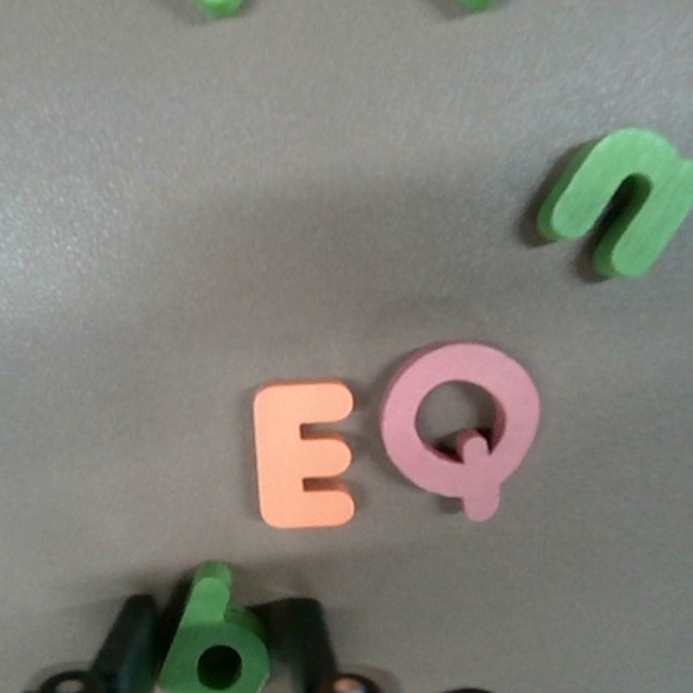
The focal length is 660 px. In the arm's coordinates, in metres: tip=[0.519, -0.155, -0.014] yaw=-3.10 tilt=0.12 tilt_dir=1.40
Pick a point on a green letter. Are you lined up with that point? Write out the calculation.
Green letter: at (216, 650)
Spot straight below the gripper: (222, 658)
Gap right in the picture ≈ -0.001 m
Gap up in the picture ≈ 0.008 m
Picture right, in the arm's axes = (cos(yaw), sin(yaw)) = (cos(-3.10), sin(-3.10)) = (-0.999, -0.042)
Picture up, in the arm's axes = (-sin(yaw), cos(yaw)) = (0.042, -0.999)
Move = gap right × picture right + gap up × picture up = -0.001 × (-0.999, -0.042) + 0.008 × (0.042, -0.999) = (0.001, -0.008) m
Goal = tip + move = (0.519, -0.155) + (0.001, -0.008) = (0.520, -0.163) m
Length of the move = √(0.001² + (-0.008)²) = 0.008 m
Lined up (within 0.02 m)? 0.008 < 0.02, so yes
